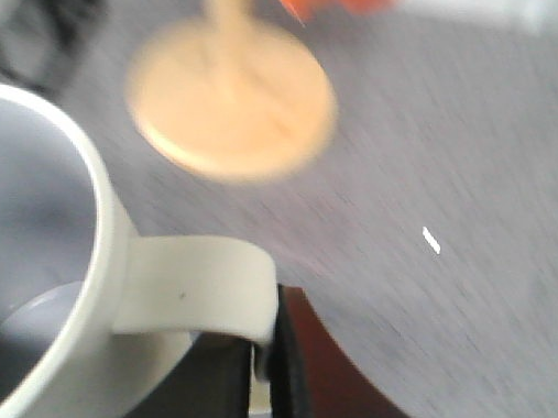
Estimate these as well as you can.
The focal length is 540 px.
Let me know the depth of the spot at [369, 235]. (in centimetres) About 31.3 centimetres from the camera.
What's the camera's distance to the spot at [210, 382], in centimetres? 7.7 centimetres from the camera.
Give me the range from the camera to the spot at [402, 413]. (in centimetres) Approximately 7.1 centimetres.
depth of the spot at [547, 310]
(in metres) Approximately 0.294 metres.
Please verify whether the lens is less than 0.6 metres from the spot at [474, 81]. Yes.
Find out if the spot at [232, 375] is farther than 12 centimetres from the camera No.
